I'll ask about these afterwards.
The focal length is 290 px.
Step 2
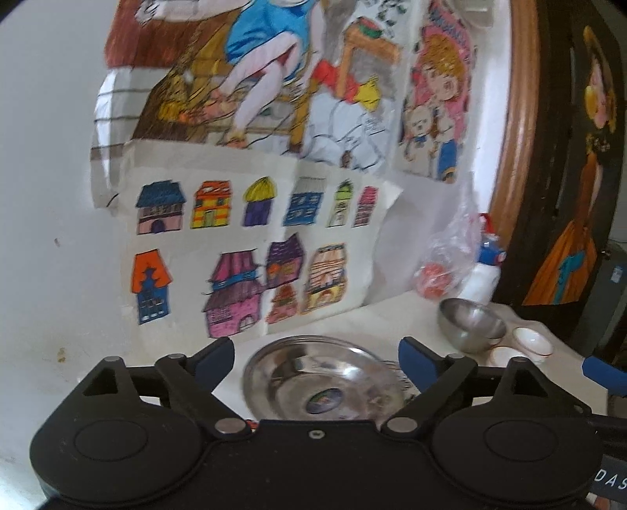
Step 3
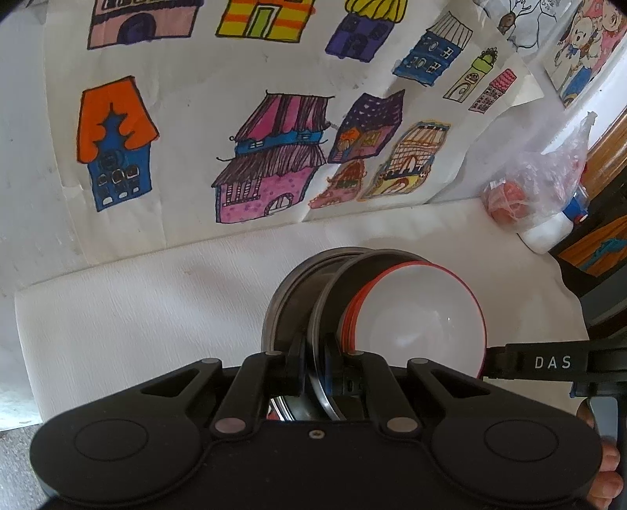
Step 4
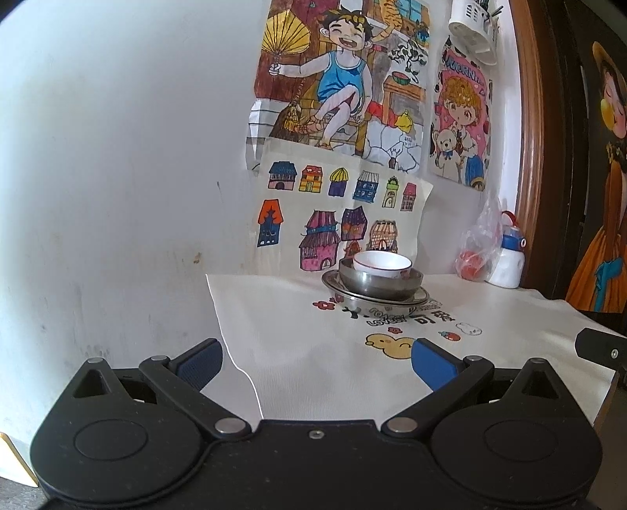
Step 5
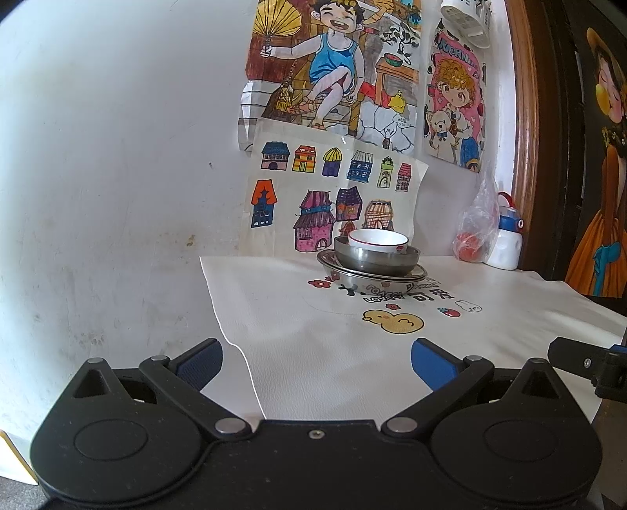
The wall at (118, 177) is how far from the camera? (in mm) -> 349 millimetres
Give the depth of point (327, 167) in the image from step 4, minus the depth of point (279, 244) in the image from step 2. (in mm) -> 153 millimetres
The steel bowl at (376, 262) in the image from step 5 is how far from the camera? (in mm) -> 374 millimetres
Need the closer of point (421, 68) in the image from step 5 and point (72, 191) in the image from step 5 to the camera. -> point (72, 191) in the image from step 5
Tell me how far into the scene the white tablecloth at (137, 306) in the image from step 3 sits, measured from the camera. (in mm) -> 165 millimetres
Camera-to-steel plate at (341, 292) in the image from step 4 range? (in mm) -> 382 millimetres
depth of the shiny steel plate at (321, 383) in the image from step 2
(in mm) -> 302 millimetres
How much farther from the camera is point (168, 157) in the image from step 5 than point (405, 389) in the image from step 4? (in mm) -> 139 millimetres
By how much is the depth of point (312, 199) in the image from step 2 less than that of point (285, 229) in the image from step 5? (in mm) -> 152 millimetres
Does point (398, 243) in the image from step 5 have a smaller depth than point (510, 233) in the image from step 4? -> yep
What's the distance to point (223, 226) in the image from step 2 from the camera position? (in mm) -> 287 millimetres
